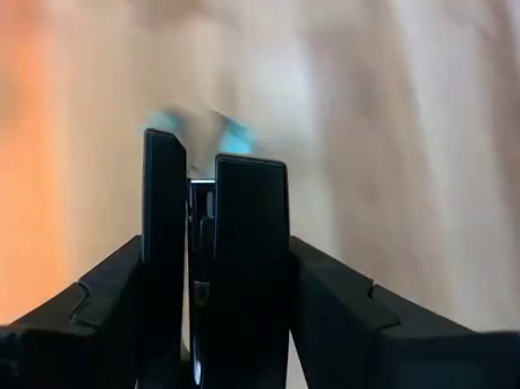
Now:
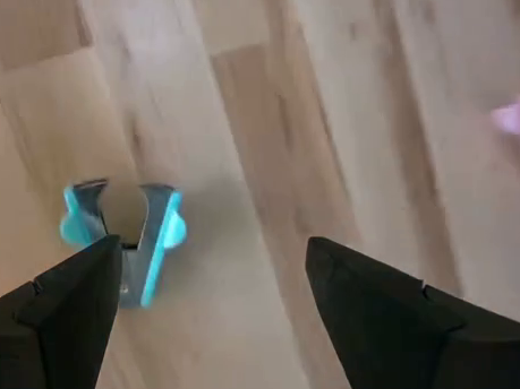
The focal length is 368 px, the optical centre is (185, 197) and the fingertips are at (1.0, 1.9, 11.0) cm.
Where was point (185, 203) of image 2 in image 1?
[256, 148]
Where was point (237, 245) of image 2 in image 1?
[298, 192]
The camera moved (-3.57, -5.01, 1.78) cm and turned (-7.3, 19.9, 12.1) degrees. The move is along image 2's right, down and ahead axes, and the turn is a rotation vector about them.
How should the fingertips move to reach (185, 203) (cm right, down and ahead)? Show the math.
In image 1: (256, 148)
Lens distortion: small
Without the rotation = (256, 148) rotated by (7.3, -19.9, -12.1) degrees = (110, 99)
Parallax in y = 99 - 203 = -104 px
Pixels from centre = 99 - 197 = -98 px
Depth = (focal length * move down - pixels from centre * move ahead) / parallax = (368 * (-5.01) - (-98) * 1.78) / (-104) = (-1843.68 - (-174.44)) / (-104) = -1669.24 / (-104) = 16.1 cm
Right of the camera = (x - centre x) * depth / focal length = (185 - 185) * 16.1 / 368 = 0.0 cm
Down from the camera = (y - centre y) * depth / focal length = (203 - 197) * 16.1 / 368 = 0.3 cm
Offset = (right, down, depth) - fingertips = (0.0, 0.3, 16.1) - (1.0, 1.9, 11.0) = (-1.0, -1.6, 5.1) cm
Between the fingers? no
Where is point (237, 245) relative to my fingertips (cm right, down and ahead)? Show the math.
In image 1: (298, 192)
Lens distortion: small
Without the rotation = (298, 192) rotated by (7.3, -19.9, -12.1) degrees = (160, 136)
Parallax in y = 136 - 245 = -109 px
Pixels from centre = 136 - 197 = -61 px
Depth = (focal length * move down - pixels from centre * move ahead) / parallax = (368 * (-5.01) - (-61) * 1.78) / (-109) = (-1843.68 - (-108.58)) / (-109) = -1735.1 / (-109) = 15.9 cm
Right of the camera = (x - centre x) * depth / focal length = (237 - 185) * 15.9 / 368 = 2.2 cm
Down from the camera = (y - centre y) * depth / focal length = (245 - 197) * 15.9 / 368 = 2.1 cm
Offset = (right, down, depth) - fingertips = (2.2, 2.1, 15.9) - (1.0, 1.9, 11.0) = (1.2, 0.2, 4.9) cm
Between the fingers? no
